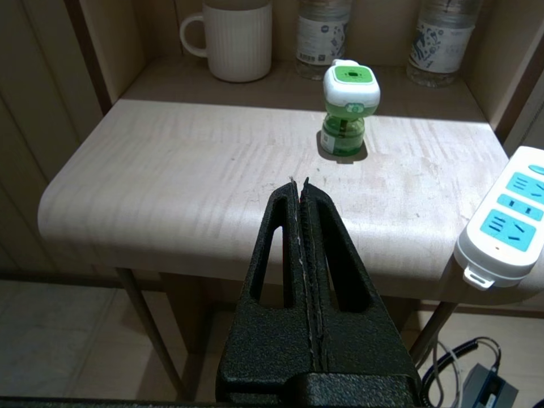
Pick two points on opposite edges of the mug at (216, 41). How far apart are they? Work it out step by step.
True span ≈ 12.4 cm
Endpoints: (181, 41), (271, 41)
Span in the image = 271 - 181 = 90 px
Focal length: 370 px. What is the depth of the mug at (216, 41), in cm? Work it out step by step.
Distance from the camera = focal length × true span / span in the image = 370 × 12.4 / 90 = 51.0 cm
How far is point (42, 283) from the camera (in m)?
1.13
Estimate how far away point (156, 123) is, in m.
0.44
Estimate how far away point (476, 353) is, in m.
1.00
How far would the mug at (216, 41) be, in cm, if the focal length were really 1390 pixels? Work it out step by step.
Distance from the camera = focal length × true span / span in the image = 1390 × 12.4 / 90 = 191.5 cm
